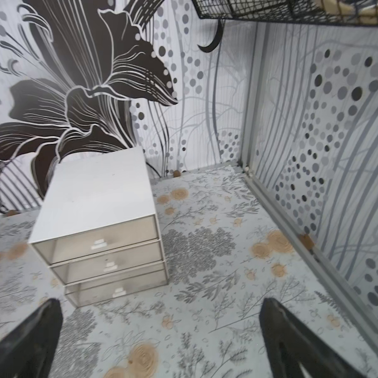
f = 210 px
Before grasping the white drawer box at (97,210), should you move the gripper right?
nope

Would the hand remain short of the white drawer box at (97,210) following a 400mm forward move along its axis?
nope

